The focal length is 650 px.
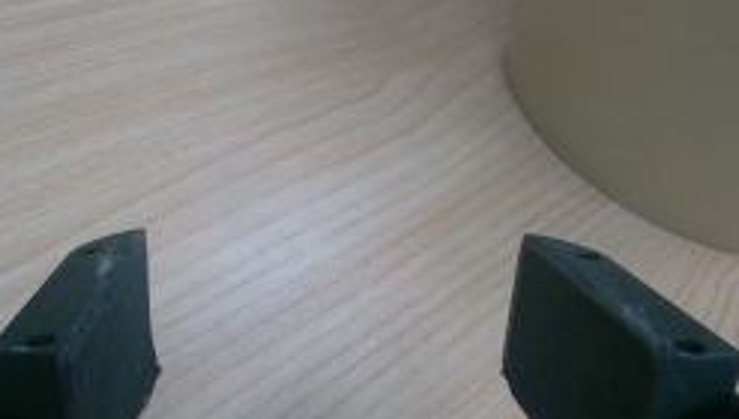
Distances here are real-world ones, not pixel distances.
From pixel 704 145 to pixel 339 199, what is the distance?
3.96 inches

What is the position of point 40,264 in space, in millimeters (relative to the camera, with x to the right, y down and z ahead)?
(-76, 13, 141)

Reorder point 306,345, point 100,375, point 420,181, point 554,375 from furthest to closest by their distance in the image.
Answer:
point 420,181 → point 306,345 → point 554,375 → point 100,375

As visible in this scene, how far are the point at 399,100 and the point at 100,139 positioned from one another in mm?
96

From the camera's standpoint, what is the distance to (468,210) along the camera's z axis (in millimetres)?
192

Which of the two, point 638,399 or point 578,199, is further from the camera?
point 578,199

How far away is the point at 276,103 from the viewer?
0.20 m

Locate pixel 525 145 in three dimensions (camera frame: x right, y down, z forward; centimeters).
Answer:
(4.8, -2.0, 22.0)

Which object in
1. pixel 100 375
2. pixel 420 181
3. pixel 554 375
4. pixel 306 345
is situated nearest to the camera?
pixel 100 375

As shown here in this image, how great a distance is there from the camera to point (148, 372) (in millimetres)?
98

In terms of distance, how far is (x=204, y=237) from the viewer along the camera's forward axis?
0.524 ft

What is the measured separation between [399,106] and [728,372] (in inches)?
5.99

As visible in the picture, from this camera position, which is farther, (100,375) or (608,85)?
(608,85)

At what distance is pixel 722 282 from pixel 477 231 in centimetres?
7.4

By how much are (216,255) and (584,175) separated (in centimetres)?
12.1

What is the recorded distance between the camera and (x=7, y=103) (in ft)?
0.56

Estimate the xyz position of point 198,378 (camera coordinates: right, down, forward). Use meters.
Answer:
(-0.037, 0.037, 0.135)

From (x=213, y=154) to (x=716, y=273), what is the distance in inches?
5.87

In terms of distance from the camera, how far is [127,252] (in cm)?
8.9

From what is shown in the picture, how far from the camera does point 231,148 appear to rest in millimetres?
183

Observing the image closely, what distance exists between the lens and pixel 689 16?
18.3 cm

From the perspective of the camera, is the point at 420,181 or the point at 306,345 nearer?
the point at 306,345

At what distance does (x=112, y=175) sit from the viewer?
0.539 ft
